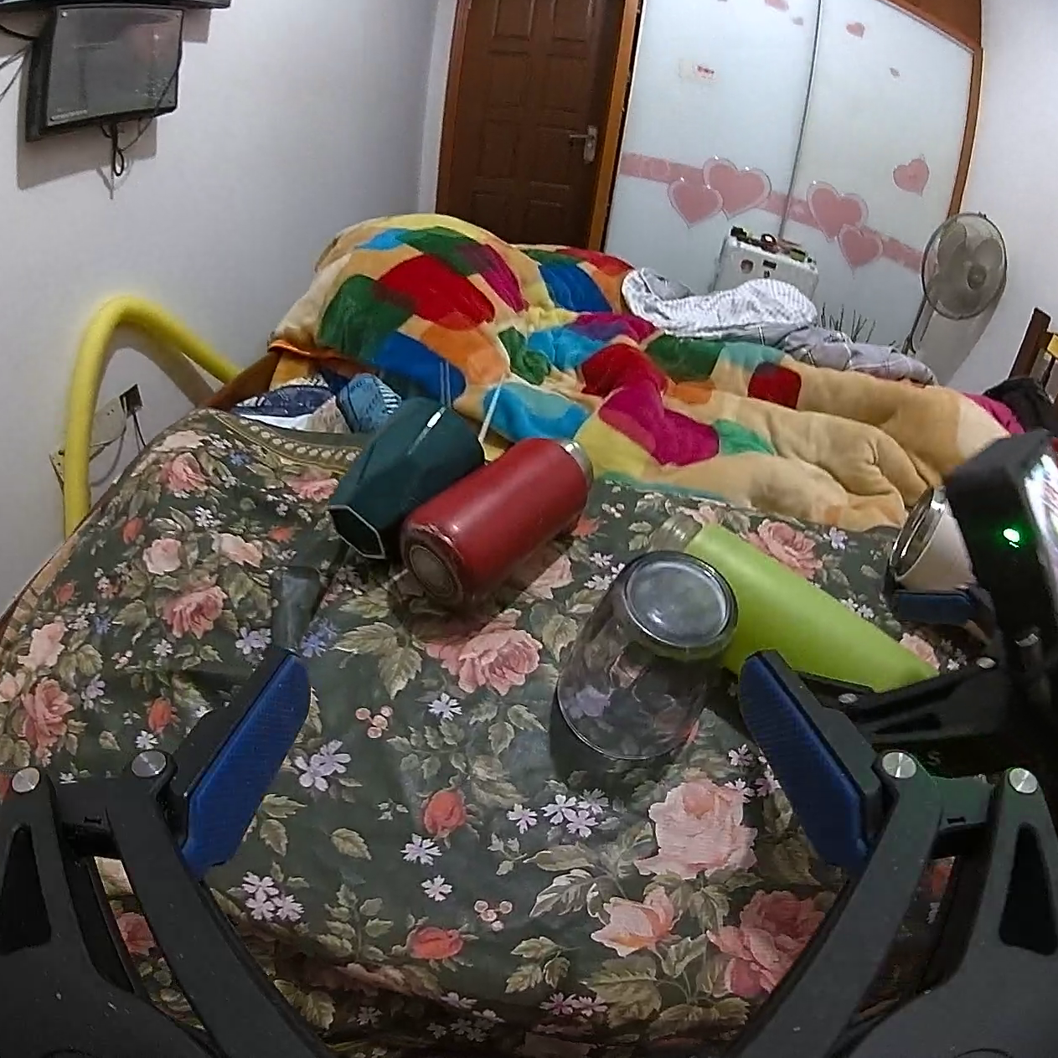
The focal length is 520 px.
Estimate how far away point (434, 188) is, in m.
2.406
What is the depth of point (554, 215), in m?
2.385
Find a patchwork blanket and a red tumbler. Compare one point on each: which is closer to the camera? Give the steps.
Patchwork blanket: at (525, 338), depth ≈ 78.7 cm
Red tumbler: at (465, 541), depth ≈ 25.5 cm
Compare the depths: 25.5 < 78.7
Closer: red tumbler
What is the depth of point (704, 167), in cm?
162.4
